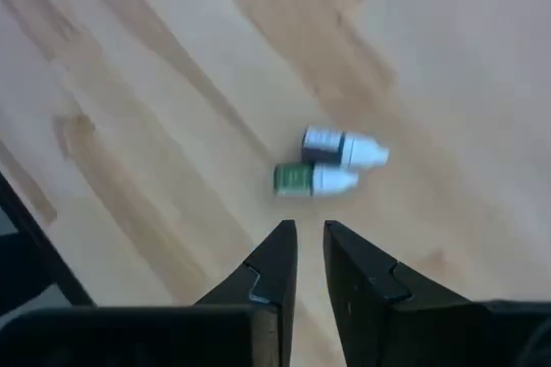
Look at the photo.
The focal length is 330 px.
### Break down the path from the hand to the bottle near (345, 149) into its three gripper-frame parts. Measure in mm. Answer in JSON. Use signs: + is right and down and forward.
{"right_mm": 23, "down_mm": -8, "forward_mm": 83}

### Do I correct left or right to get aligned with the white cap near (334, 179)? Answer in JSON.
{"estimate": "right"}

